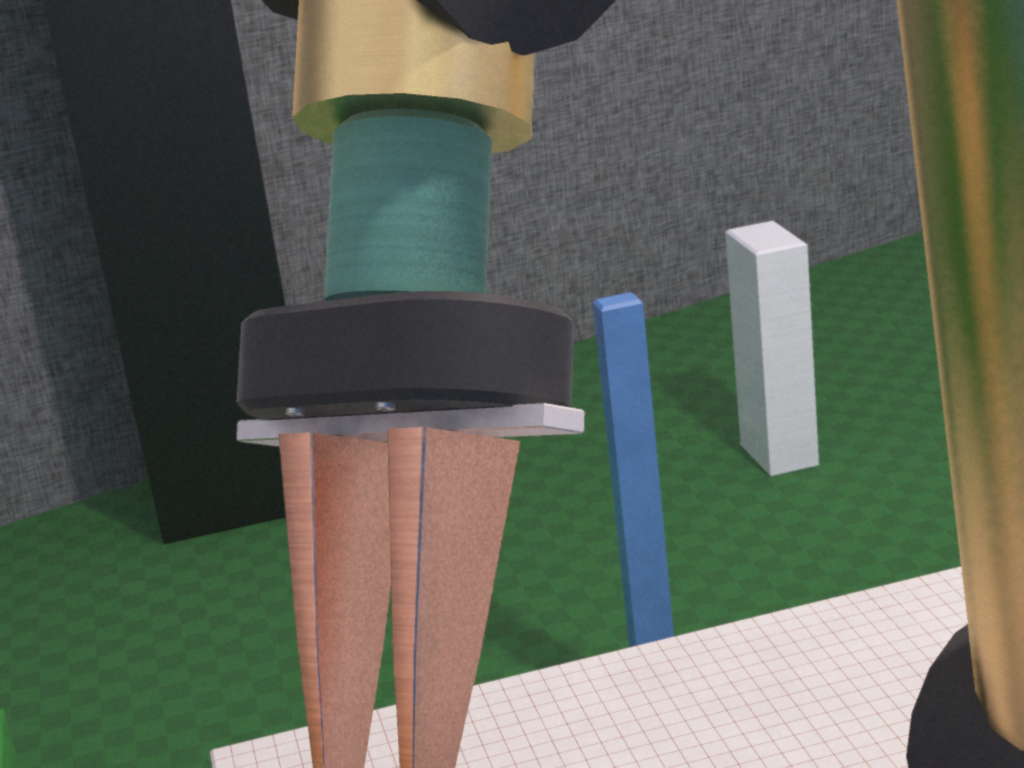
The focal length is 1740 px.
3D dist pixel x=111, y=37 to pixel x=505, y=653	1.04 meters.
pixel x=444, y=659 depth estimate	0.44 meters.
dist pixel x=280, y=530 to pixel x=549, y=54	1.02 meters.
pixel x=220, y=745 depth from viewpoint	2.26 meters.
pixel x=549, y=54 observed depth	3.18 meters.
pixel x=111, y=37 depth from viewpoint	2.50 meters.
